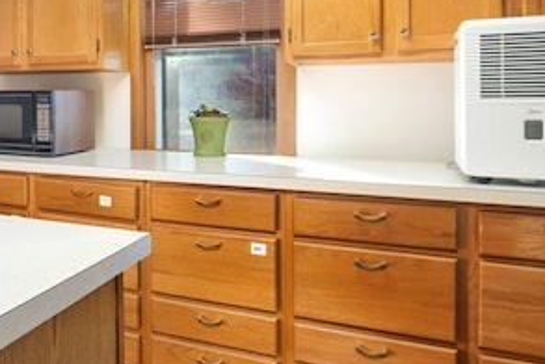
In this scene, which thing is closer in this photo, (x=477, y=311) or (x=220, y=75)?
(x=477, y=311)

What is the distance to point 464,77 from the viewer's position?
1789 millimetres

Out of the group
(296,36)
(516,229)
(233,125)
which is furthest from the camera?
(233,125)

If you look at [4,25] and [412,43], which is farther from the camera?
[4,25]

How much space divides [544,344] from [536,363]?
60 millimetres

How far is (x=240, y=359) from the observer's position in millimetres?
2025

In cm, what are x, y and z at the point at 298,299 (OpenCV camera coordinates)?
(7, 40, 194)

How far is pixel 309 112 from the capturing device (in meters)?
2.49

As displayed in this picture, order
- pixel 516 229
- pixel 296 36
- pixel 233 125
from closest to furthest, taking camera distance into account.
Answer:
pixel 516 229 → pixel 296 36 → pixel 233 125

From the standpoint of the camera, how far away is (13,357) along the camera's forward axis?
67 centimetres

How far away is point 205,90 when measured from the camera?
8.70 ft

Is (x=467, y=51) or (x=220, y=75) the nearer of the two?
(x=467, y=51)

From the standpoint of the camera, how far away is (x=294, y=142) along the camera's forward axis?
2.51 meters

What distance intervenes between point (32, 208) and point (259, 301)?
3.35 feet

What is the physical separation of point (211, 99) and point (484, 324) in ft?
4.87

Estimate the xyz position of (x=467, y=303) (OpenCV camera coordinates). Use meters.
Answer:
(0.56, 0.36, 1.82)

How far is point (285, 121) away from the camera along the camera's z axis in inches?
98.8

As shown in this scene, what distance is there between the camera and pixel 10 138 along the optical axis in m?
2.36

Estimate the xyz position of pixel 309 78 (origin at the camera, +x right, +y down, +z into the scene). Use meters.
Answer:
(0.15, -0.46, 2.47)

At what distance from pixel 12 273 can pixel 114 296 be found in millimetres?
250

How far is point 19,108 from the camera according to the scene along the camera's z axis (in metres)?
2.33

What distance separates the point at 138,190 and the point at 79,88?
3.34ft

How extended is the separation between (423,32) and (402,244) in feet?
2.48
